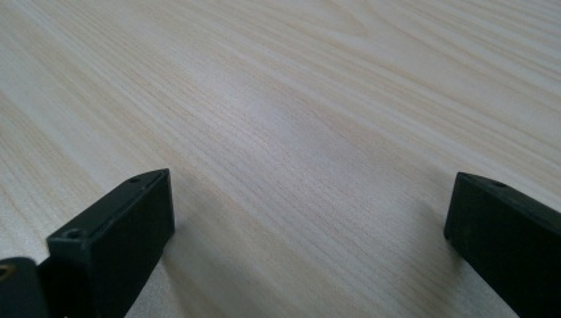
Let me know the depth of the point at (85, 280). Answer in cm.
5.1 cm from the camera.
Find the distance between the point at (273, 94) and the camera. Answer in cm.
About 12.5 cm from the camera.
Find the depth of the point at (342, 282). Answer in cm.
9.1 cm from the camera.
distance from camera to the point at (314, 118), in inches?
Close to 4.7 in.
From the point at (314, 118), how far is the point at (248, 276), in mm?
65 mm
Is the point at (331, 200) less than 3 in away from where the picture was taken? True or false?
False.
